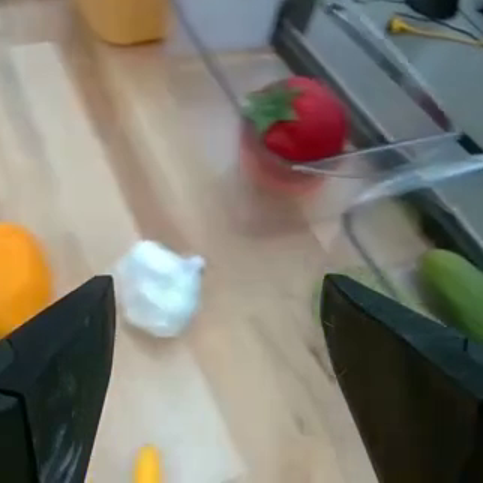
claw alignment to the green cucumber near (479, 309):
Right by 195mm, then down by 118mm
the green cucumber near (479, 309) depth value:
326mm
